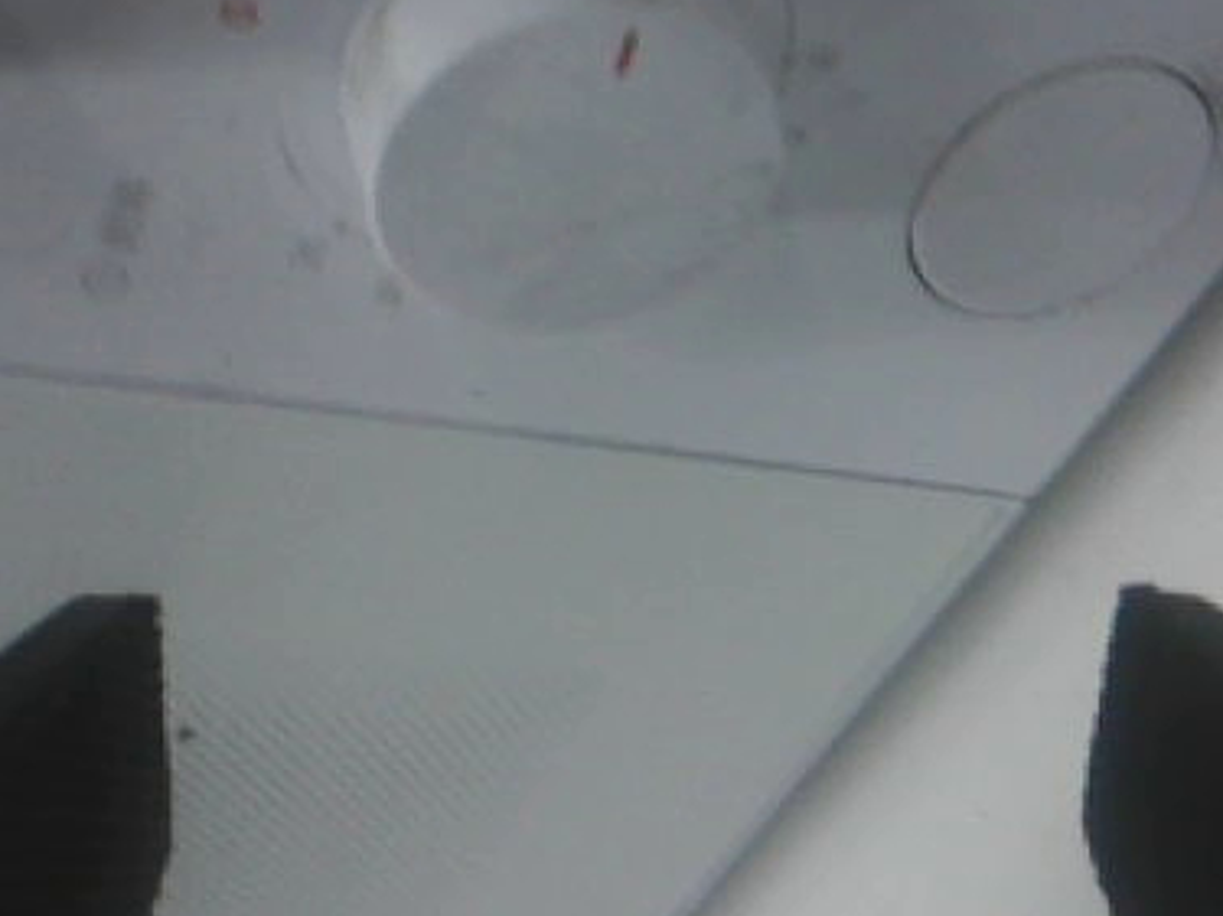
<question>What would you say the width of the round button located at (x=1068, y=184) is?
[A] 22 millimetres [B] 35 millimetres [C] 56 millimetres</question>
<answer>B</answer>
